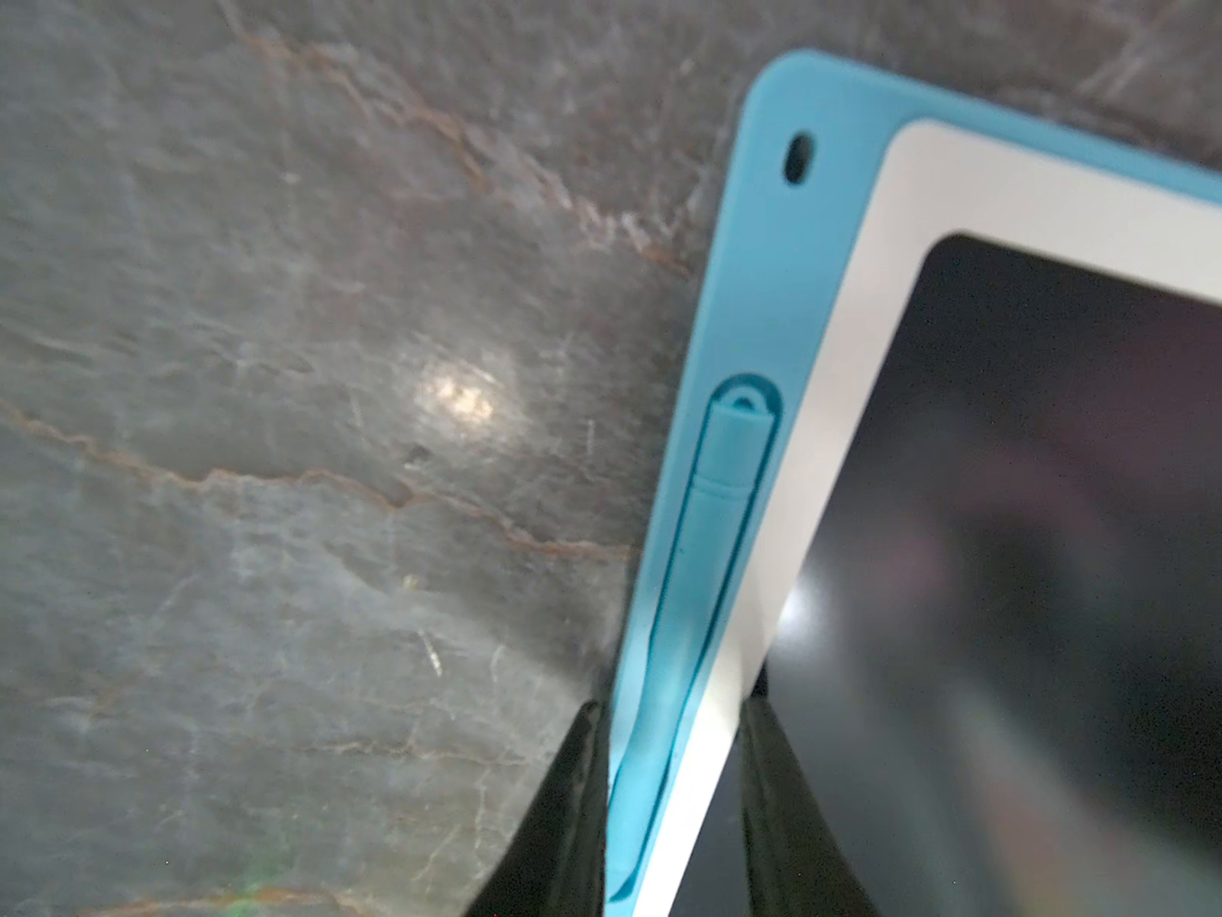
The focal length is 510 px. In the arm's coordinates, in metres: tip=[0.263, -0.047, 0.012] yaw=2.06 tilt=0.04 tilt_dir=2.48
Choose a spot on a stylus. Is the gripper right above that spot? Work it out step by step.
Stylus: at (720, 491)
Where the gripper would land: (673, 727)
Gap right in the image ≈ 0.007 m
Gap up in the image ≈ 0.049 m
Image right, in the arm's axes = (cos(yaw), sin(yaw)) = (cos(2.06), sin(2.06)) = (-0.470, 0.883)
Image up, in the arm's axes = (-sin(yaw), cos(yaw)) = (-0.883, -0.470)
Move = gap right * image right + gap up * image up = 0.007 * (-0.470, 0.883) + 0.049 * (-0.883, -0.470) = (-0.047, -0.017) m
New position = tip + move = (0.263, -0.047) + (-0.047, -0.017) = (0.216, -0.064) m
Length of the move = sqrt((-0.047)^2 + (-0.017)^2) = 0.050 m
Lined up (within 0.02 m)? 0.050 >= 0.02, so no
